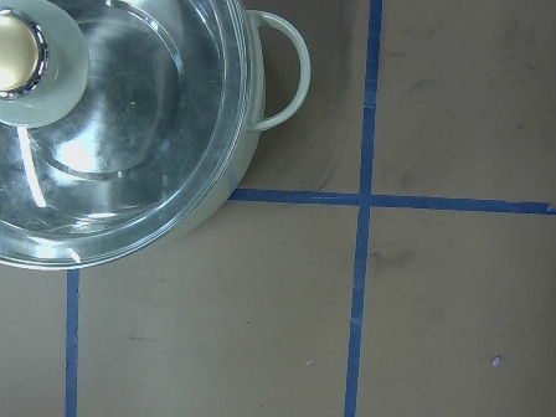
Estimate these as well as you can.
whether pixel column 80, row 403 is farther from the viewer than pixel column 155, row 62 Answer: Yep
From where this photo was taken, how far away is pixel column 343, row 17 in millimeters? Answer: About 468 millimeters
Estimate depth: pixel column 436, row 412. Report lengths in millimeters. Answer: About 488 millimeters
In three-dimensional space, how far apart are pixel column 155, row 62 and pixel column 459, row 325 in millimeters? Answer: About 322 millimeters
Give the 3D distance separating pixel column 241, row 231 and pixel column 179, row 253. Report lengths in millimeters. Answer: About 56 millimeters
